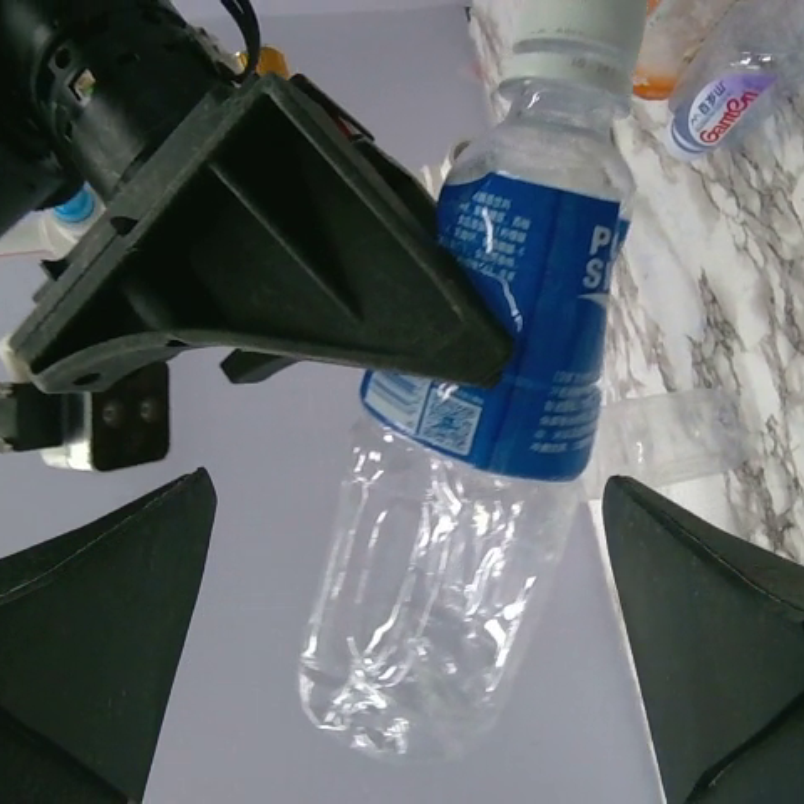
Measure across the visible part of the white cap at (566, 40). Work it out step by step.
Real size: about 2.8 cm
Edges: (516, 35), (638, 48)
Apparent size = sqrt((638 - 516)^2 + (48 - 35)^2) = 123 px
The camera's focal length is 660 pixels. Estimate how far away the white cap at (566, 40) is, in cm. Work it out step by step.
Depth = focal length * real size / apparent size = 660 * 2.8 / 123 = 15.0 cm
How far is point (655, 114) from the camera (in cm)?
51.7
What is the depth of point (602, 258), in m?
0.148
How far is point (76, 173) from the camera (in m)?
0.223
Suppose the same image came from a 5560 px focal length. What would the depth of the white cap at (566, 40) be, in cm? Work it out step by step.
Depth = focal length * real size / apparent size = 5560 * 2.8 / 123 = 126.6 cm
